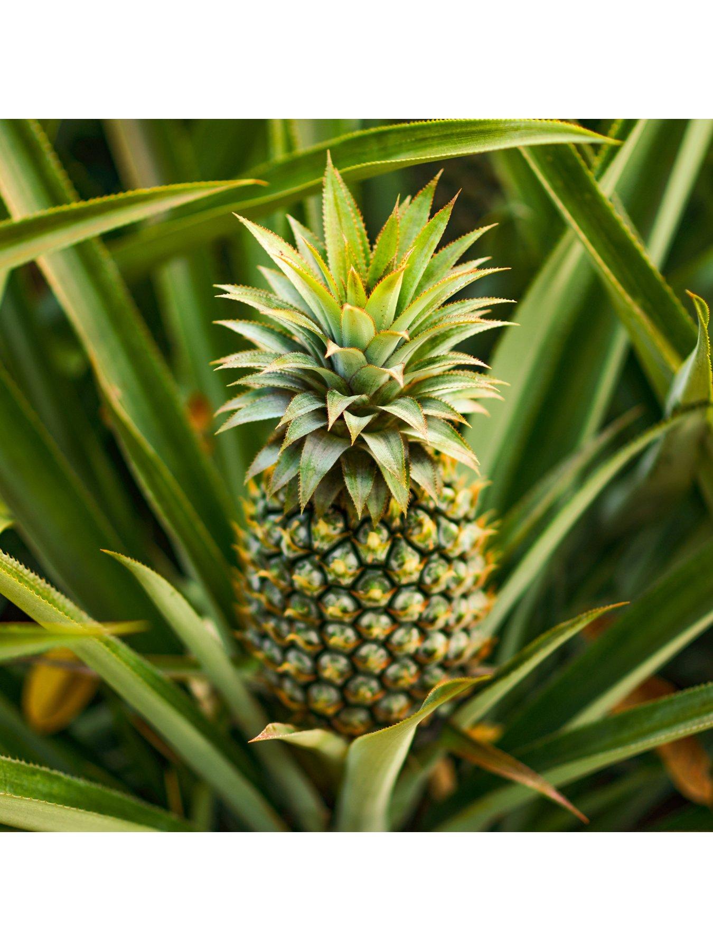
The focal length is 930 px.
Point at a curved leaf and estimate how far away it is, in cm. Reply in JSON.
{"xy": [384, 765], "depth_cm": 42.4}
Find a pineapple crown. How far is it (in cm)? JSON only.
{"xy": [362, 355], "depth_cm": 41.9}
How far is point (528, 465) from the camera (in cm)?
59.0
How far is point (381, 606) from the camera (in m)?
0.458
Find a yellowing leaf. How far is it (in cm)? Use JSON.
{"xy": [55, 693], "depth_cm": 57.6}
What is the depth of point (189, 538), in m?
0.491
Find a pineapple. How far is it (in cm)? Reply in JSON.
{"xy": [361, 461], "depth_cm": 43.1}
